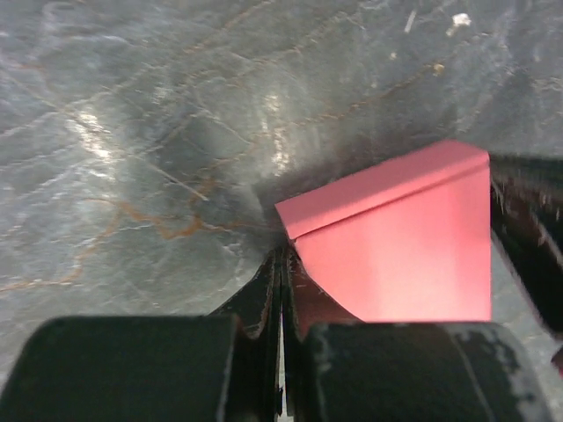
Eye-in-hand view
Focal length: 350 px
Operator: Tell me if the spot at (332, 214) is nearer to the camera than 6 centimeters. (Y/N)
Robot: N
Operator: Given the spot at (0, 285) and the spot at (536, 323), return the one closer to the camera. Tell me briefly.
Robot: the spot at (0, 285)
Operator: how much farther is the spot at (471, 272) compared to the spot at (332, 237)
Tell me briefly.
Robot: I'd say 2.2 centimeters.
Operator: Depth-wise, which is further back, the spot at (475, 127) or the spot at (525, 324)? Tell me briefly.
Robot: My answer is the spot at (525, 324).
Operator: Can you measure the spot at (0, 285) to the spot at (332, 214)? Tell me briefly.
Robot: Best guess: 12.3 centimeters.
